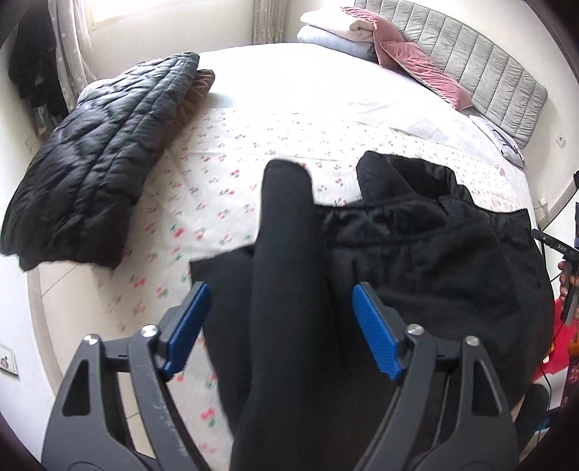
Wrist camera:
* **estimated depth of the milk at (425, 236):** No milk visible
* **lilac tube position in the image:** Can't see any lilac tube
* **lens-to-printed cloth at (203, 236) distance:** 24.7 cm
